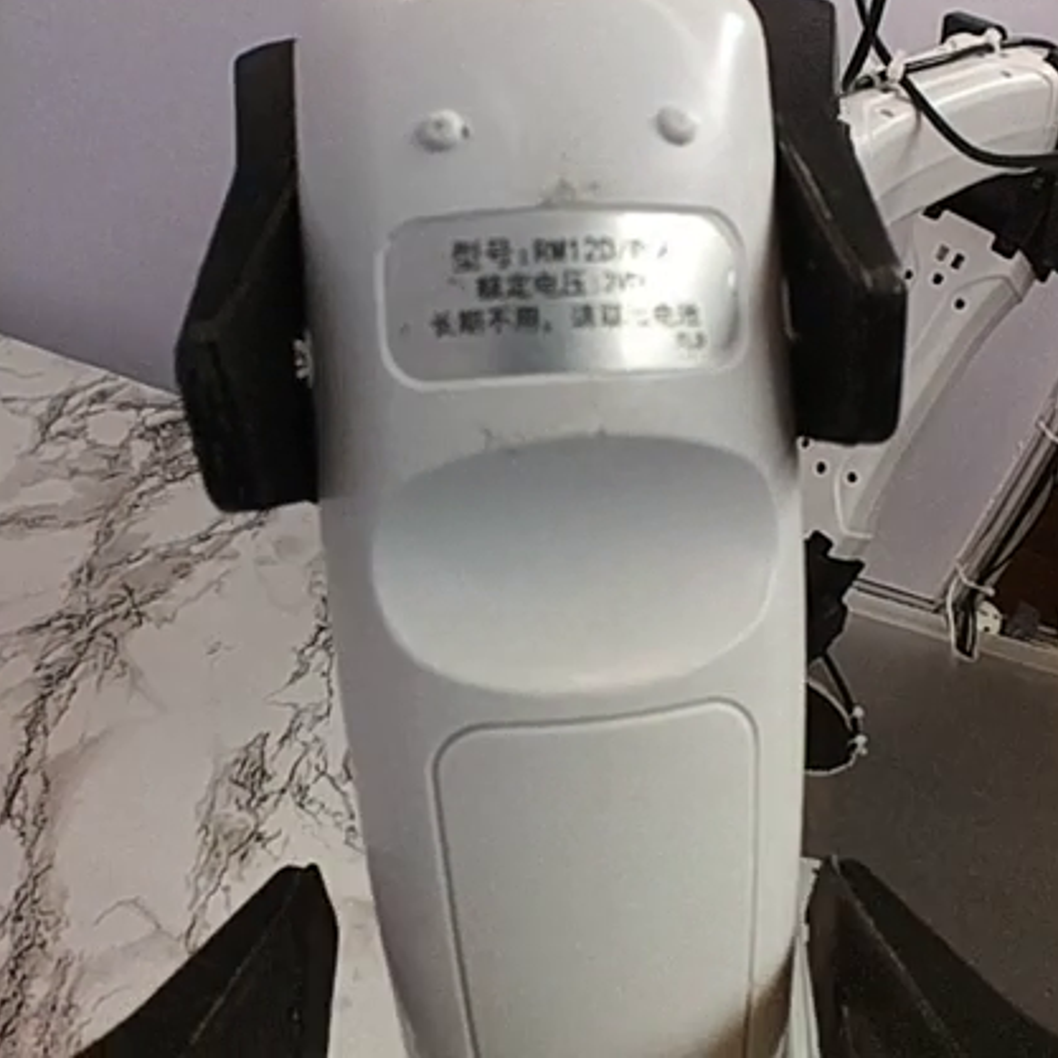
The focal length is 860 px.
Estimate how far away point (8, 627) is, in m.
0.410
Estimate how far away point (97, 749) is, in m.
0.371
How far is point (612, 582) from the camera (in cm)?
7.2
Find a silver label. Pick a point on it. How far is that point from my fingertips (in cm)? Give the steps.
Where the fingertips would meet: pixel (570, 911), depth ≈ 9.3 cm
Silver label: pixel (554, 290), depth ≈ 6.7 cm
Forward = object depth − fingertip depth = 6.7 − 9.3 = -2.6 cm
Right of the fingertips ≈ -0.2 cm
Down from the fingertips ≈ -6.7 cm
Total distance = √(forward² + right² + down²) = √((-2.6)² + (-0.2)² + (-6.7)²) = 7.2 cm
